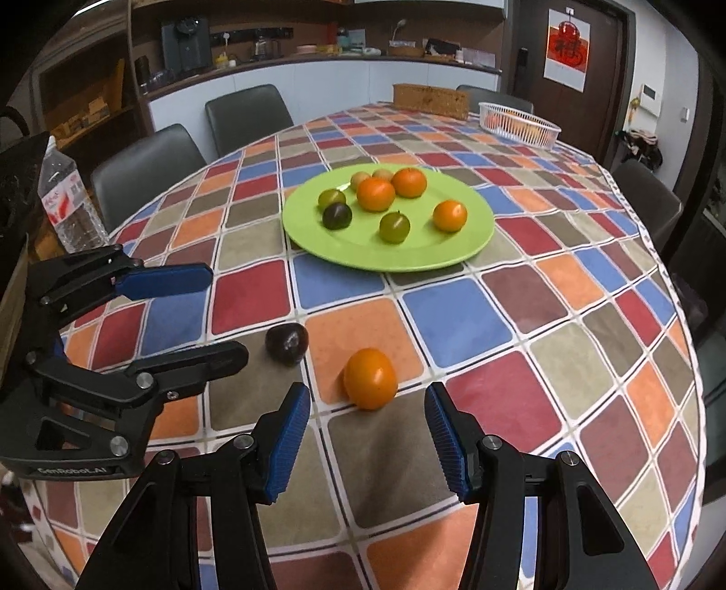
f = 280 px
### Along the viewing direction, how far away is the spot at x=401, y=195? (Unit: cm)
Looks like 30.6 centimeters.

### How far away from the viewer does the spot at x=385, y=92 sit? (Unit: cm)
Close to 156.5 centimeters.

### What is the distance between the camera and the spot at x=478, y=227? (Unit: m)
Estimated at 0.253 meters.

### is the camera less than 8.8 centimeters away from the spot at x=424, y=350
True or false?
False

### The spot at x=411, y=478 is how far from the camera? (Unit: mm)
133 millimeters.

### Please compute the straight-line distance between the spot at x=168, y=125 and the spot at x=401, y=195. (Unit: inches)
The distance is about 38.4 inches.

